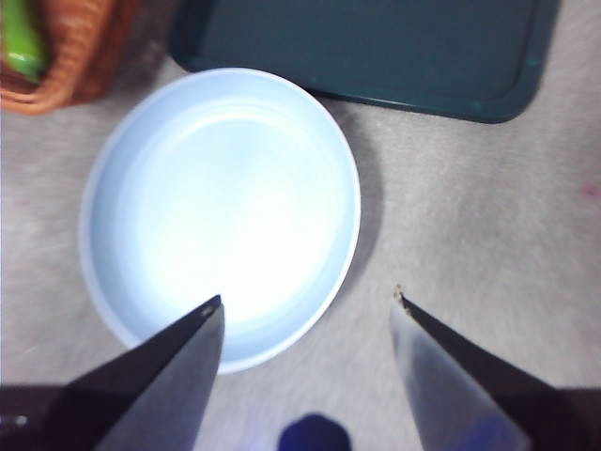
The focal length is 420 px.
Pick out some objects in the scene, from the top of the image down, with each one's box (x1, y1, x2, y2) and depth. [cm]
- orange basket: [0, 0, 141, 115]; 28.3 cm
- dark green tray: [170, 0, 559, 122]; 26.7 cm
- green chili pepper: [2, 0, 50, 84]; 33.5 cm
- white plate: [80, 69, 361, 372]; 30.1 cm

